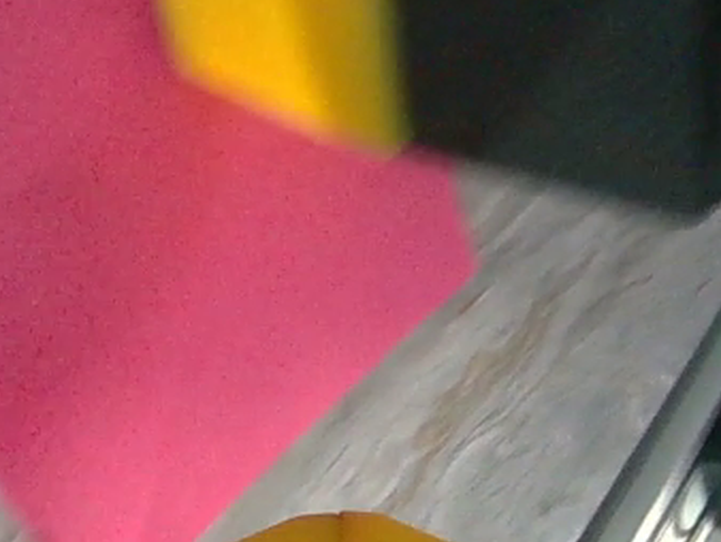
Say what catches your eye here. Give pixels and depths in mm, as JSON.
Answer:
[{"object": "paper", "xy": [56, 227], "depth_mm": 107}]

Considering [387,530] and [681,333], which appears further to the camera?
[681,333]

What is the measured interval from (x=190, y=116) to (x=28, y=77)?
0.024 metres

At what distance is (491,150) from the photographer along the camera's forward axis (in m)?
0.089

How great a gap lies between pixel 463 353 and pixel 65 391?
0.091 meters

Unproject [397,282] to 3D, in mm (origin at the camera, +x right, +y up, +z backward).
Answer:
(7, -2, -159)

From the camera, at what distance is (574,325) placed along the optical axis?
0.212 metres

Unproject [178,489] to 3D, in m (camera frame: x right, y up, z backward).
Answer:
(-0.029, -0.034, -0.132)

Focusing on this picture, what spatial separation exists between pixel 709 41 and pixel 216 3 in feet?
0.179

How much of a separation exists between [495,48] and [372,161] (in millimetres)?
64

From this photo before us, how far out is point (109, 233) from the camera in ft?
0.370

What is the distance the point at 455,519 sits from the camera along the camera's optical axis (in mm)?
192

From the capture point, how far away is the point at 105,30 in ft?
0.346

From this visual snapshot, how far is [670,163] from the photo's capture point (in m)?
0.086

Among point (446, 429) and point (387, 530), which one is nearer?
point (387, 530)

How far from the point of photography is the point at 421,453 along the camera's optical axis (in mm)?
177

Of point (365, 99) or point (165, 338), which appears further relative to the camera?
point (165, 338)

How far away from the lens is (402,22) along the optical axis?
3.34 inches
